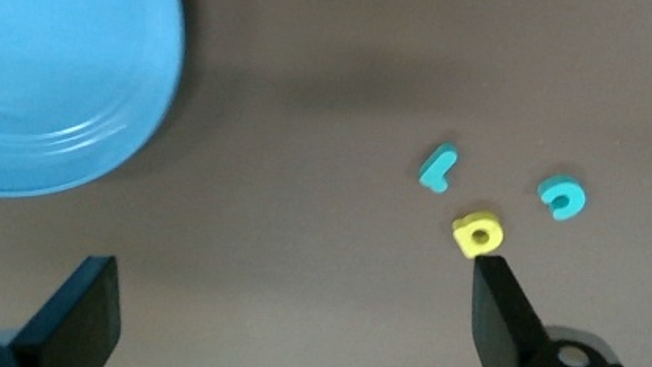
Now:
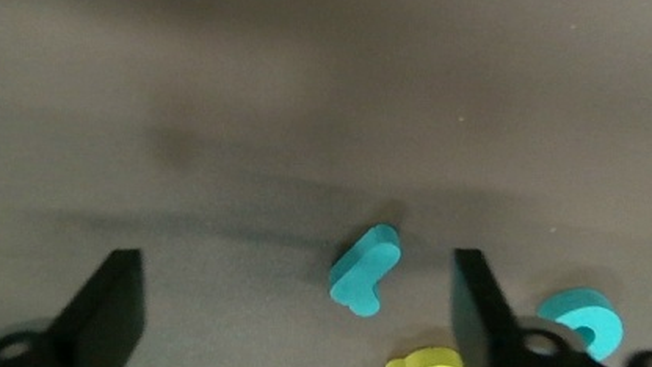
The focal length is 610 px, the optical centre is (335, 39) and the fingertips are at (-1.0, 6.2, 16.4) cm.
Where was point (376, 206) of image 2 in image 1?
[441, 133]
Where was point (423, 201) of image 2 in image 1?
[467, 128]
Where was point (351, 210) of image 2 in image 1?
[427, 136]
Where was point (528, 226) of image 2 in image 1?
[527, 138]
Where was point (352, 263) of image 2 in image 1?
[430, 164]
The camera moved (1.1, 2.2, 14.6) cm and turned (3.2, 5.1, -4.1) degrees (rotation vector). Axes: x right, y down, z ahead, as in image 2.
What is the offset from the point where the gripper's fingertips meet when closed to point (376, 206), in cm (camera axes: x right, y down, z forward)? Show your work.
In image 1: (441, 133)
Lens distortion: small
Without the rotation = (441, 133) rotated by (-3.2, -5.1, 4.1) degrees = (378, 172)
Parallax in y = 172 - 206 = -34 px
Pixels from centre = 172 - 39 = 133 px
Depth = (focal length * move down - pixels from centre * move ahead) / parallax = (610 * 2.2 - 133 * 14.6) / (-34) = (1342 - 1941.8) / (-34) = -599.8 / (-34) = 17.6 cm
Right of the camera = (x - centre x) * depth / focal length = (376 - 335) * 17.6 / 610 = 1.2 cm
Down from the camera = (y - centre y) * depth / focal length = (206 - 39) * 17.6 / 610 = 4.8 cm
Offset = (right, down, depth) - fingertips = (1.2, 4.8, 17.6) - (-1.0, 6.2, 16.4) = (2.2, -1.4, 1.2) cm
Would closing now pinch that exact spot? maybe
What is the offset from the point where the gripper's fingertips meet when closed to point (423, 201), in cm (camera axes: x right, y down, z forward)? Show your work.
In image 1: (467, 128)
Lens distortion: small
Without the rotation = (467, 128) rotated by (-3.2, -5.1, 4.1) degrees = (404, 169)
Parallax in y = 169 - 201 = -32 px
Pixels from centre = 169 - 39 = 130 px
Depth = (focal length * move down - pixels from centre * move ahead) / parallax = (610 * 2.2 - 130 * 14.6) / (-32) = (1342 - 1898) / (-32) = -556 / (-32) = 17.4 cm
Right of the camera = (x - centre x) * depth / focal length = (423 - 335) * 17.4 / 610 = 2.5 cm
Down from the camera = (y - centre y) * depth / focal length = (201 - 39) * 17.4 / 610 = 4.6 cm
Offset = (right, down, depth) - fingertips = (2.5, 4.6, 17.4) - (-1.0, 6.2, 16.4) = (3.5, -1.6, 1.0) cm
Would closing now pinch that exact spot? maybe
